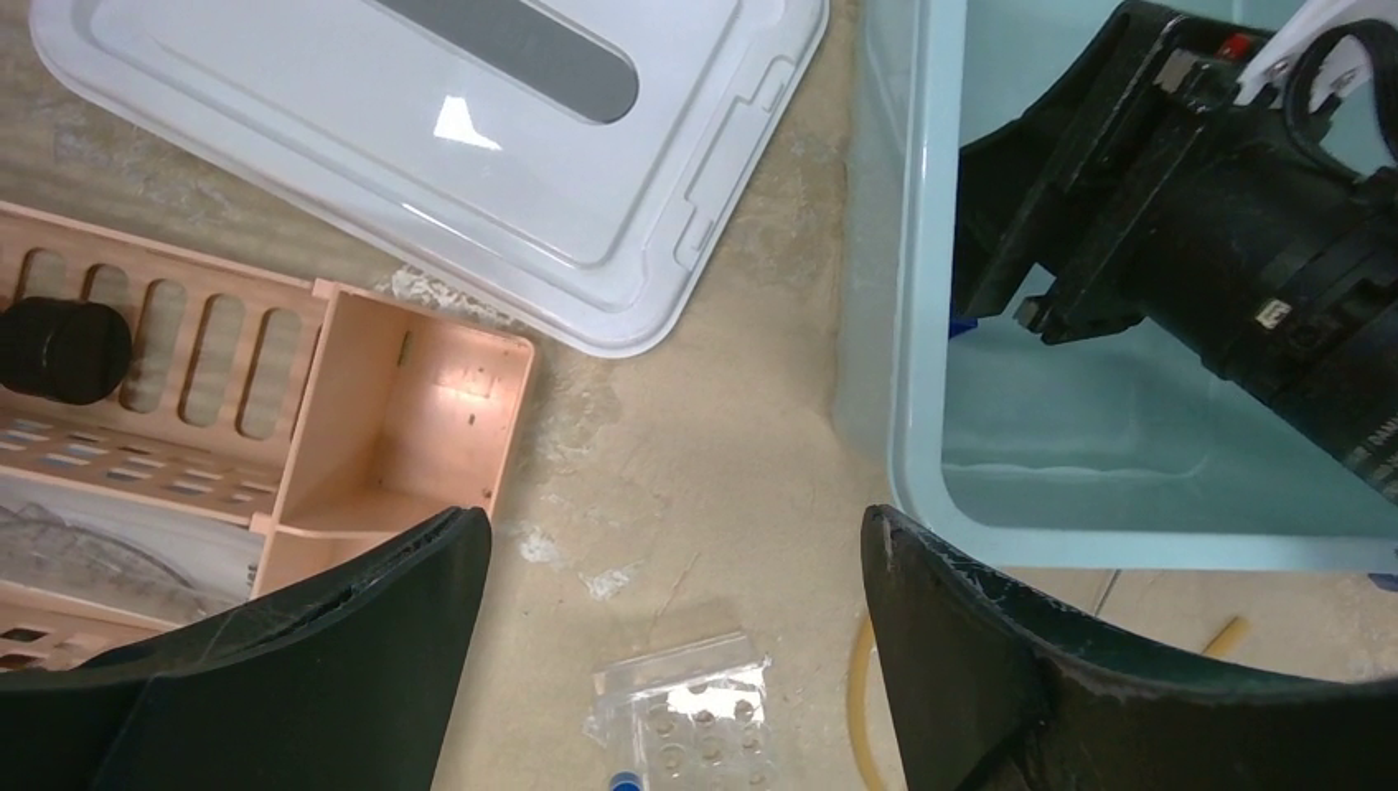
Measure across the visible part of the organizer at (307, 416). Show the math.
True size ≈ 12.1 cm
Edge pixels: (199, 562), (269, 274)
Size in the image = √((269 − 199)² + (562 − 274)²) = 296 px
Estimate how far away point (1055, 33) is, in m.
0.355
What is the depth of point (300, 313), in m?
0.307
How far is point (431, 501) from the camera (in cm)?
31.3
